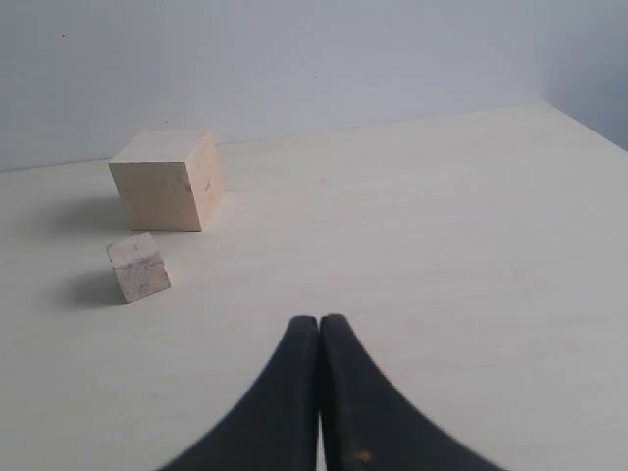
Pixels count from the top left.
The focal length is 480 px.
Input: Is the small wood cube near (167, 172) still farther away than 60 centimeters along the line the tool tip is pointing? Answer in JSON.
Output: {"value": false}
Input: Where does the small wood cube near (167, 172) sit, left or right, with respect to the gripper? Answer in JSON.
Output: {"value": "left"}
